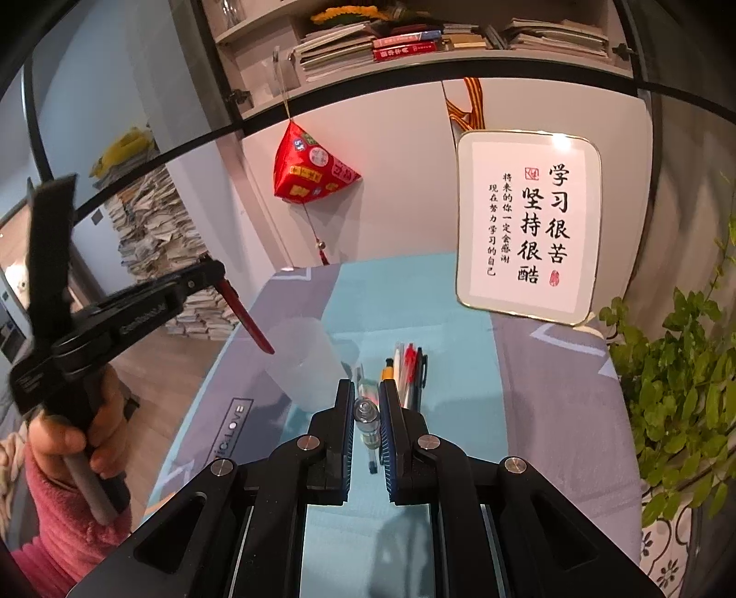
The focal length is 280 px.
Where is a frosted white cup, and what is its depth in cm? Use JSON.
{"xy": [305, 364], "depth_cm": 26.1}
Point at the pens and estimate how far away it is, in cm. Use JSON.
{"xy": [410, 373], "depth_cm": 31.6}
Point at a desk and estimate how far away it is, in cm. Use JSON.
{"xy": [405, 294], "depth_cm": 43.9}
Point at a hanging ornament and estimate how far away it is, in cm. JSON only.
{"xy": [310, 172], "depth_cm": 52.6}
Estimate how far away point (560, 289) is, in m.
0.30
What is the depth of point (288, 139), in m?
0.52
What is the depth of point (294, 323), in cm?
30.1
